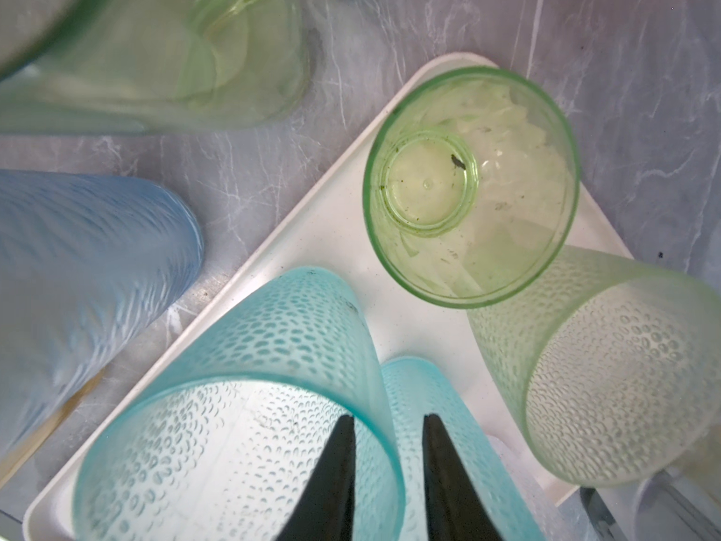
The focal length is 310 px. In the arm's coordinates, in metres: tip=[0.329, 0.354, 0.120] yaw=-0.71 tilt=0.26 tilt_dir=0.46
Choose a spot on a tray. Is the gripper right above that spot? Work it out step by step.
Tray: pixel (319, 236)
Where the gripper would land: (373, 301)
Error right in the picture: about -0.030 m
Error up in the picture: about 0.038 m
Picture right, in the arm's axes = (cos(yaw), sin(yaw)) = (cos(-0.71), sin(-0.71)) = (0.758, -0.652)
Picture up, in the arm's axes = (-sin(yaw), cos(yaw)) = (0.652, 0.758)
Move = error right * picture right + error up * picture up = -0.030 * (0.758, -0.652) + 0.038 * (0.652, 0.758) = (0.002, 0.048) m
Target = tip + move = (0.329, 0.354) + (0.002, 0.048) = (0.331, 0.402) m
Length of the move = sqrt(0.002^2 + 0.048^2) = 0.048 m
Lined up (within 0.02 m)? 0.048 >= 0.02, so no
